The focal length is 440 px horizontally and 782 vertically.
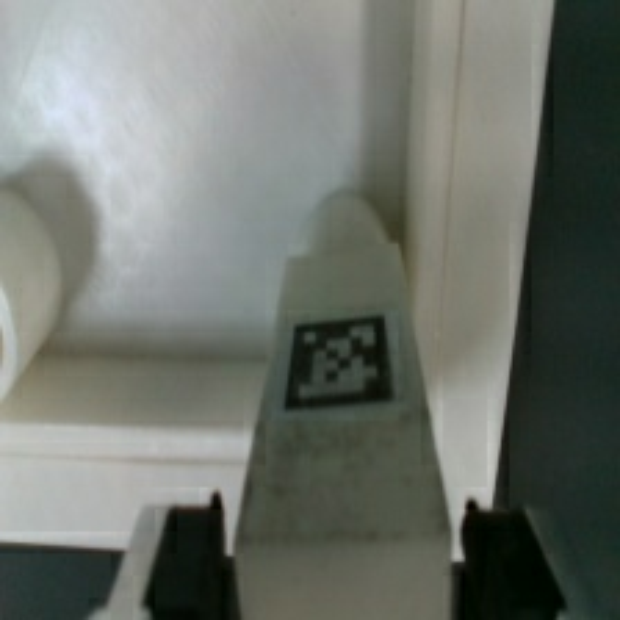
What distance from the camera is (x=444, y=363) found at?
0.407 feet

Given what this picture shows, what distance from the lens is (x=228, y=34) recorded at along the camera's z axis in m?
0.13

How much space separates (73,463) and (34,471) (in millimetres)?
14

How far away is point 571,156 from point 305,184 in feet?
0.28

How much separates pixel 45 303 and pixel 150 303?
0.111 feet

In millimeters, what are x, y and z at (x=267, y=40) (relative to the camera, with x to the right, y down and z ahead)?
(-14, -45, 133)

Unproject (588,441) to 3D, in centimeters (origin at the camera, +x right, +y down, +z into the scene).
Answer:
(10.1, 2.8, 16.1)

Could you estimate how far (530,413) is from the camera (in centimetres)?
15.9

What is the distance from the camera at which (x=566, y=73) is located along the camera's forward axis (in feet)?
0.43

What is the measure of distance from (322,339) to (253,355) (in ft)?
0.24

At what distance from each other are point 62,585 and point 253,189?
0.447 feet

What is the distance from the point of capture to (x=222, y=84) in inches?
5.38

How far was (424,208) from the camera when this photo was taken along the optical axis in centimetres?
11.4

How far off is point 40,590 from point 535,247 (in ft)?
0.71

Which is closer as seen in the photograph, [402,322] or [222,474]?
[402,322]

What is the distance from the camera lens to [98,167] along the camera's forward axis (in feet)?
0.48

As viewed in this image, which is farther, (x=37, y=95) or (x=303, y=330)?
(x=37, y=95)

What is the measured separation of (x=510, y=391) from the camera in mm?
158

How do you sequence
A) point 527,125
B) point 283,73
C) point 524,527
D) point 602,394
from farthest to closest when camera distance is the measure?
1. point 602,394
2. point 283,73
3. point 527,125
4. point 524,527

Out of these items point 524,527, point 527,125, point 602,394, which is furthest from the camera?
point 602,394

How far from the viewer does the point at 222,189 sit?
0.14 meters

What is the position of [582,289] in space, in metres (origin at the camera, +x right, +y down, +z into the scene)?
(0.090, -0.003, 0.148)
